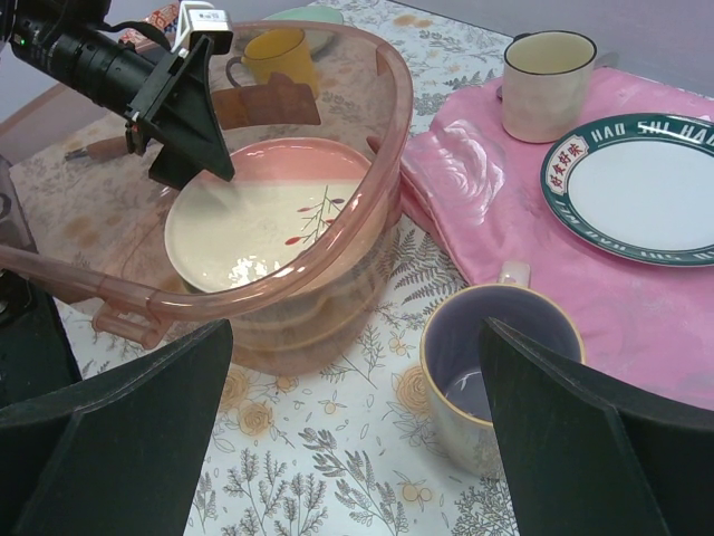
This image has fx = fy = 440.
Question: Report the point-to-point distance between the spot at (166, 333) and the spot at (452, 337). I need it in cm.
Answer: 17.5

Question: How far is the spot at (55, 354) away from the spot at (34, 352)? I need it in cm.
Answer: 2.9

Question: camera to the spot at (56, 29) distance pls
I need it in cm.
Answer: 34.0

